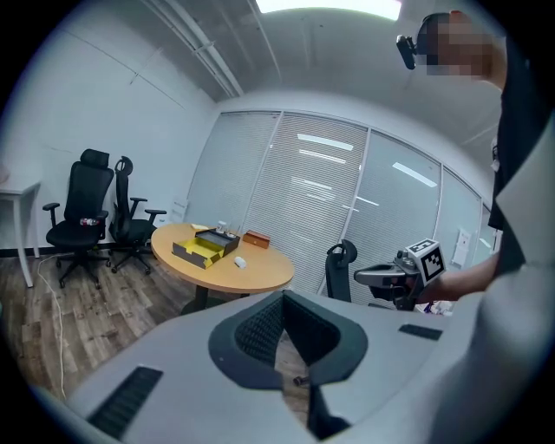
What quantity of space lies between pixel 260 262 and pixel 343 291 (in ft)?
1.898

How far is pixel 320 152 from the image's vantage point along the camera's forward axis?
51.19 inches

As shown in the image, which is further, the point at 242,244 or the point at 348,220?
the point at 348,220

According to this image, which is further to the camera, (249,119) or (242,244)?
(249,119)

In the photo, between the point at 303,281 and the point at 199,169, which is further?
the point at 199,169

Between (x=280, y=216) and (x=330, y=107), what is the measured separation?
1537mm

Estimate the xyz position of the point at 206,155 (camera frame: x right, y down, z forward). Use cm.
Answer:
(-109.4, -102.8, 172.0)

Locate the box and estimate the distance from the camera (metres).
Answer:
(205, 248), 0.683 metres

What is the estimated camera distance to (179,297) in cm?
100.4

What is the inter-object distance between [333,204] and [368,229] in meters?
0.444

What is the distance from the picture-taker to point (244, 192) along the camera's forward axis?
4.994 feet

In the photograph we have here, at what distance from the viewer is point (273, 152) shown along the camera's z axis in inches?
56.56

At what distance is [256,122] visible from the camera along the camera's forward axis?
1526 millimetres

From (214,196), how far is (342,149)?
5.475ft

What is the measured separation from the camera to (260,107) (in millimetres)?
1499

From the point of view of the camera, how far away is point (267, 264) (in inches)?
32.40

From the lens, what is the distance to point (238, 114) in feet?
5.283

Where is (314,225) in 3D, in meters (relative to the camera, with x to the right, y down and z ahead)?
(0.364, 0.020, 1.310)
